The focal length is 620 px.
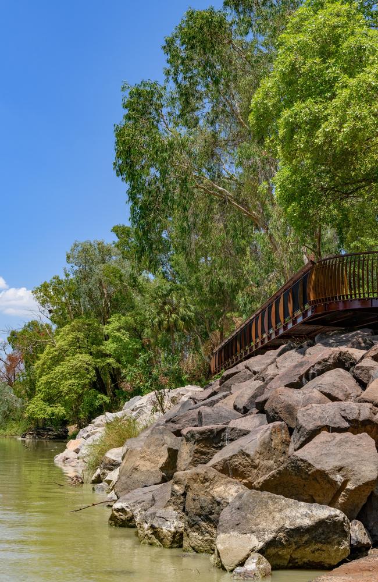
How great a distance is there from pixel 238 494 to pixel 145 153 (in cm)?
1802

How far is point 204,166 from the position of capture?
83.6 ft

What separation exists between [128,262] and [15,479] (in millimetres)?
23174

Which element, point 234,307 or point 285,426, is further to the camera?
point 234,307

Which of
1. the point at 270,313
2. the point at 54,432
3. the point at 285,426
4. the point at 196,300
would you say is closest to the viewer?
the point at 285,426

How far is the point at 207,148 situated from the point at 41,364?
20.0 metres

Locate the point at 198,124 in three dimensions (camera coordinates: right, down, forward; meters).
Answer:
(0.38, -7.06, 26.12)

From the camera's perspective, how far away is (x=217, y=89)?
83.3 ft

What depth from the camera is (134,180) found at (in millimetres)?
23938

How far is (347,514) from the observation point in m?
7.66

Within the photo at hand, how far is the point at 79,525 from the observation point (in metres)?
10.2

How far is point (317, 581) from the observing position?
646 cm

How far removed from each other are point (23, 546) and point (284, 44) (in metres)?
16.3

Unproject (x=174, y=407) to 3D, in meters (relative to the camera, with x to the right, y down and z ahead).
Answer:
(-0.38, 2.98, 15.84)

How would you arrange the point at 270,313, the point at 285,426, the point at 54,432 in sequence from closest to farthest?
the point at 285,426, the point at 270,313, the point at 54,432

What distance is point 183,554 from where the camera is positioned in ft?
26.6

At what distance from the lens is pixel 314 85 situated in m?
17.0

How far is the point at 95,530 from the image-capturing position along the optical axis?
32.2 feet

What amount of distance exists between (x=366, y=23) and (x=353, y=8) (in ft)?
1.97

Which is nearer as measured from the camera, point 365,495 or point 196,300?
point 365,495

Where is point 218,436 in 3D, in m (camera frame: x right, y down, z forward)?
(0.48, 2.32, 9.84)

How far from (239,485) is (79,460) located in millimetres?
15207
